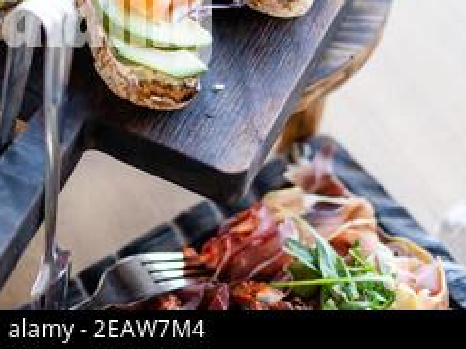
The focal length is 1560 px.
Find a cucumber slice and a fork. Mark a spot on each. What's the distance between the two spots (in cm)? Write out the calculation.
Cucumber slice: at (146, 28), depth ≈ 85.2 cm
Fork: at (144, 280), depth ≈ 92.3 cm
Difference in the image plane ≈ 14.9 cm
Depth difference = 92.3 - 85.2 = 7.1 cm
Total distance = √(difference in the image plane² + depth difference²) = √(14.9² + 7.1²) = 16.5 cm
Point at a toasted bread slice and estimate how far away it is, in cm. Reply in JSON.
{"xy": [133, 74], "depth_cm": 85.1}
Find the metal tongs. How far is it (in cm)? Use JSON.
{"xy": [57, 72], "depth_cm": 75.1}
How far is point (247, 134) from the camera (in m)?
0.870
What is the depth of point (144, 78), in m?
0.852
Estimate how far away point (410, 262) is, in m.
0.984
